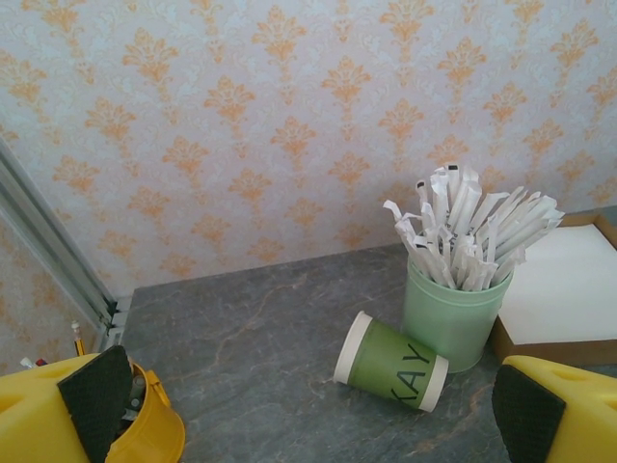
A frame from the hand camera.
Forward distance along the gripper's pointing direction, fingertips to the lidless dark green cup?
0.237m
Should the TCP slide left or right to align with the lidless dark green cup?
Right
